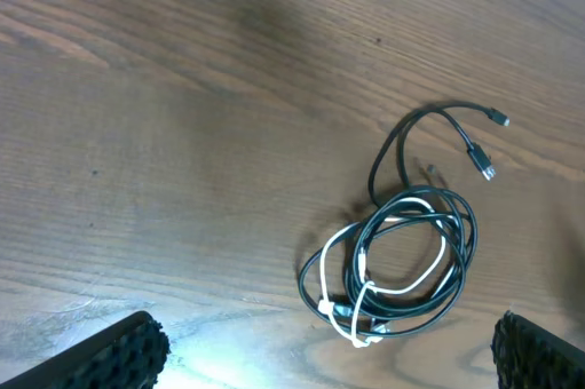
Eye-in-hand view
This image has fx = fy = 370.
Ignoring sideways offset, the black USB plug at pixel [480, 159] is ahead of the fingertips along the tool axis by 322 millimetres.
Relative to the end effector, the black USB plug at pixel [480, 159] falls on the right.
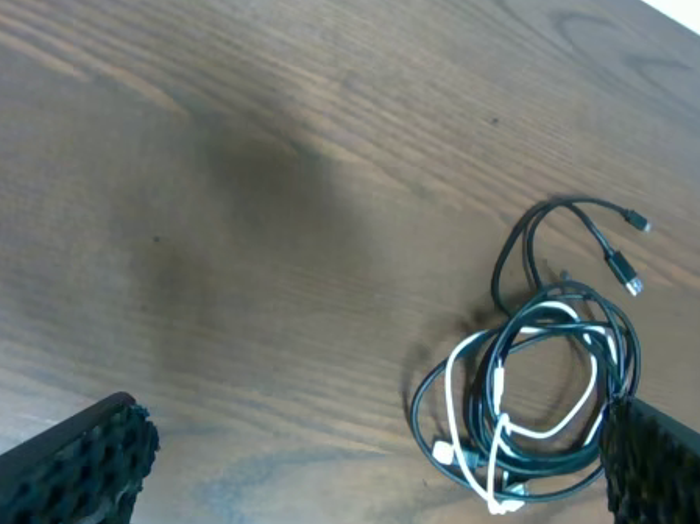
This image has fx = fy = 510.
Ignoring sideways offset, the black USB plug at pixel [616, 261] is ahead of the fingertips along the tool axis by 319 millimetres.
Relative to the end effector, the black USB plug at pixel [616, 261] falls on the right.
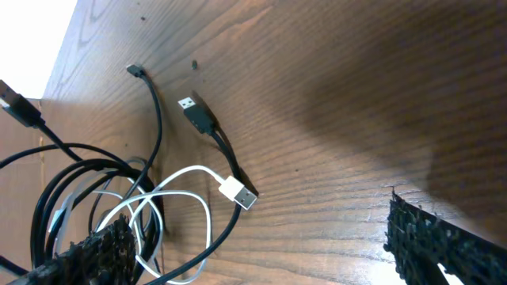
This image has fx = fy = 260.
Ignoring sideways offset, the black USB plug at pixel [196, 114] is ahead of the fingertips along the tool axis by 134 millimetres.
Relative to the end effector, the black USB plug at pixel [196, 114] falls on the left.
